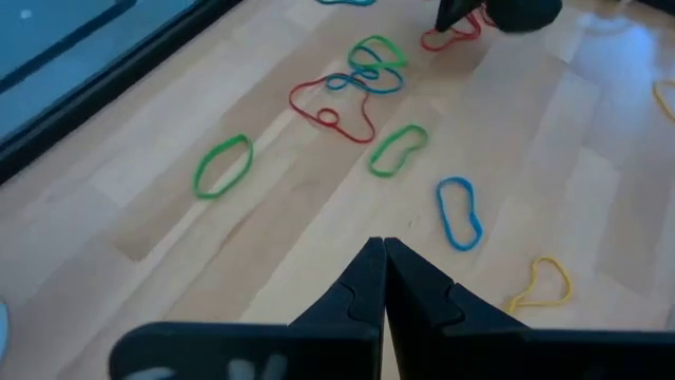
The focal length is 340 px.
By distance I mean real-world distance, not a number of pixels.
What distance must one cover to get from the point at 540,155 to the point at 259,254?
0.978 ft

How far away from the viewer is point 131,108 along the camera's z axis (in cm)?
33.6

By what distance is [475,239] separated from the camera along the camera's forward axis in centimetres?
30.6

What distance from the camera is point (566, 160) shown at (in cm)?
35.4

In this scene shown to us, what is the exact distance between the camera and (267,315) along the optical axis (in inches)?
10.42

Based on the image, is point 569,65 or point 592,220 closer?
point 592,220

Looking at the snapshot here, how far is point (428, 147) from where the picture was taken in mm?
346

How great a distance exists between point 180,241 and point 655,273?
0.42 m

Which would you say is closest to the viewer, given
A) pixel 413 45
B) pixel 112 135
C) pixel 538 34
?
pixel 112 135

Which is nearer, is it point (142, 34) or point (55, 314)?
point (55, 314)

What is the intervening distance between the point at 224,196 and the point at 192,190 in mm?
29

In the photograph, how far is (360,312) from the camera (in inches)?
2.41

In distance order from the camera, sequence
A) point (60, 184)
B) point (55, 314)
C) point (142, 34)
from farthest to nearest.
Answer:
point (142, 34) > point (60, 184) > point (55, 314)

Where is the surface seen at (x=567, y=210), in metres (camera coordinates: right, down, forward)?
(0.220, 0.016, 0.328)

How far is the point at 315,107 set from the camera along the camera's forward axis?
0.36 meters

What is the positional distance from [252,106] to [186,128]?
6.8cm

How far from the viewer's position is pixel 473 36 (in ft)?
1.40

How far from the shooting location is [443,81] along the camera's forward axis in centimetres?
38.7

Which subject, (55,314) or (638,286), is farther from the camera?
(638,286)

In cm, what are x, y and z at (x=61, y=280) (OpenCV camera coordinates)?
(-21.7, 6.7, 26.3)

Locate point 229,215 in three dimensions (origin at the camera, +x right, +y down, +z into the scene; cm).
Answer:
(-9.7, 1.9, 29.7)

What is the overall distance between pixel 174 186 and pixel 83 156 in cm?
9.0

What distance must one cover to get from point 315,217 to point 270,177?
0.06 metres
